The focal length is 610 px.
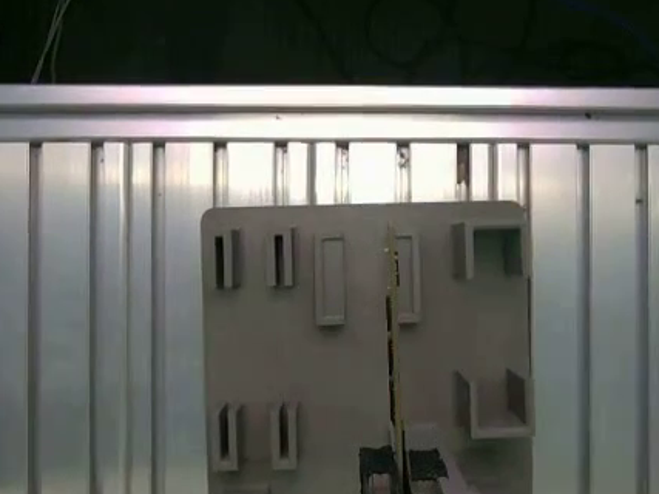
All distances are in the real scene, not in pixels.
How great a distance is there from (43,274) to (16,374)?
0.221ft

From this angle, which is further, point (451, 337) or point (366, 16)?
point (366, 16)

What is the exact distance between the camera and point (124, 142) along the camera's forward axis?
404 mm

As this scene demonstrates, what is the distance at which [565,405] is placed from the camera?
39.2cm

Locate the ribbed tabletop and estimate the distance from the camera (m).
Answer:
(56, 328), 0.404 m

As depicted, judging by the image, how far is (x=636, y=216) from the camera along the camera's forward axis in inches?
15.47

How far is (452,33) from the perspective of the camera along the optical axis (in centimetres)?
122.7

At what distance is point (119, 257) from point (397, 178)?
18.8 centimetres

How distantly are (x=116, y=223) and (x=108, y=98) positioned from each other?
0.266 ft

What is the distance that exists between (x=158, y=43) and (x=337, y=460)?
1.08 meters

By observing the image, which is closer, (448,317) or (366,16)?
(448,317)

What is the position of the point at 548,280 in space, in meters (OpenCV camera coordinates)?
(0.144, 0.022, 0.394)

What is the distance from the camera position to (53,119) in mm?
404

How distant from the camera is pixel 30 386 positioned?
0.41 metres

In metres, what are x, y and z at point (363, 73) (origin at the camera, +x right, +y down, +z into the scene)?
(0.070, -0.352, 1.233)

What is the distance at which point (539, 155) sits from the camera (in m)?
0.39

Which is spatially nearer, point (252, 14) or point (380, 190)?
point (380, 190)

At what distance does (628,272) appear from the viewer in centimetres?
39.2
